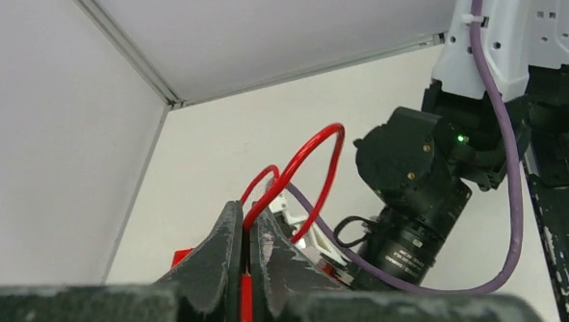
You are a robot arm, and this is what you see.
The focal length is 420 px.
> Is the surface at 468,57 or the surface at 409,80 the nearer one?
The surface at 468,57.
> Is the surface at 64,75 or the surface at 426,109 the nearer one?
The surface at 426,109.
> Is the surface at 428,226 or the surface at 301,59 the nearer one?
The surface at 428,226.
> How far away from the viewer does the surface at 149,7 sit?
About 85 cm.
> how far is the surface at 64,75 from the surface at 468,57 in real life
About 73 cm.
